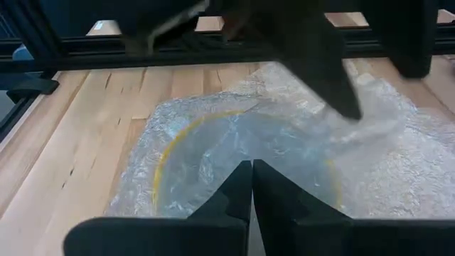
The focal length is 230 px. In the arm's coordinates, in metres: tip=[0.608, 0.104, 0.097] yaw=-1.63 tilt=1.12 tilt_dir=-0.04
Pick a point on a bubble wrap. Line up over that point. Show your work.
Bubble wrap: pixel (387, 152)
Where the gripper would land: (245, 241)
Error right in the picture: about 0.151 m
Error up in the picture: about 0.084 m
Picture right, in the arm's axes = (cos(yaw), sin(yaw)) = (cos(-1.63), sin(-1.63)) = (-0.059, -0.998)
Picture up, in the arm's axes = (-sin(yaw), cos(yaw)) = (0.998, -0.059)
Move = error right * picture right + error up * picture up = 0.151 * (-0.059, -0.998) + 0.084 * (0.998, -0.059) = (0.075, -0.156) m
Goal = tip + move = (0.608, 0.104) + (0.075, -0.156) = (0.683, -0.052) m
Length of the move = sqrt(0.075^2 + (-0.156)^2) = 0.173 m
Already lined up (within 0.02 m)? 0.173 >= 0.02, so no
